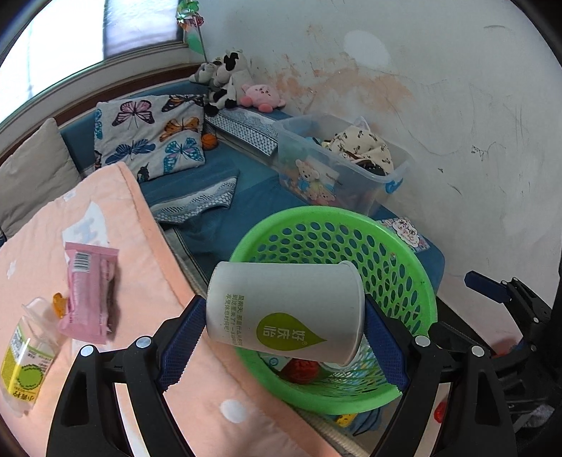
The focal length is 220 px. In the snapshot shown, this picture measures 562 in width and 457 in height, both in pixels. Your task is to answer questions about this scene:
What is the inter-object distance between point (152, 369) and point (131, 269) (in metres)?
0.213

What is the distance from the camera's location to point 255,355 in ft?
0.567

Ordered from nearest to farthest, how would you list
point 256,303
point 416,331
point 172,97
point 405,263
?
point 256,303, point 416,331, point 405,263, point 172,97

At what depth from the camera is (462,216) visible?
598 mm

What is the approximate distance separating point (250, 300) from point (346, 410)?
0.153 meters

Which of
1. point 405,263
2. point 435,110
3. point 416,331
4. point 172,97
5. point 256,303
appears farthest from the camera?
point 172,97

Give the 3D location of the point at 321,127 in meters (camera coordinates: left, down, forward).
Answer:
(-0.176, -0.444, 0.879)

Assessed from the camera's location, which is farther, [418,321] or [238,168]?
[238,168]

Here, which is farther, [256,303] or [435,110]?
[435,110]

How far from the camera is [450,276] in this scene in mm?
719

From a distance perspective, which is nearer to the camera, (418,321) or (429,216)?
(418,321)

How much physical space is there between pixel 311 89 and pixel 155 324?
999 millimetres

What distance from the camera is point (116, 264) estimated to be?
0.221m

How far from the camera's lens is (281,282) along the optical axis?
107mm

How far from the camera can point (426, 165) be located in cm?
63.7

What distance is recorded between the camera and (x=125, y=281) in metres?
0.208

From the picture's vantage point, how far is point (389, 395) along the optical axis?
0.149 m

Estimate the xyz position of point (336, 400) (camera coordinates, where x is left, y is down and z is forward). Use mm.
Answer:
(-51, 155, 151)

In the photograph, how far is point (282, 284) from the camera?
10.6 cm

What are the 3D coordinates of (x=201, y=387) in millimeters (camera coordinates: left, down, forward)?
(71, 139, 148)

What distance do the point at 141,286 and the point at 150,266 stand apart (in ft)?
0.093

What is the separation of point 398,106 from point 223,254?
2.525 feet

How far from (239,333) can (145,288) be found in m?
0.169
